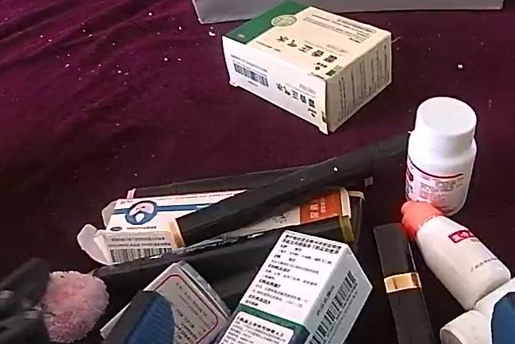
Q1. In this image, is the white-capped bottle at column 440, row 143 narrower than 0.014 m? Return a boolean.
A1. false

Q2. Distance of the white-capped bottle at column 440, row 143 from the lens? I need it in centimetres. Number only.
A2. 22.9

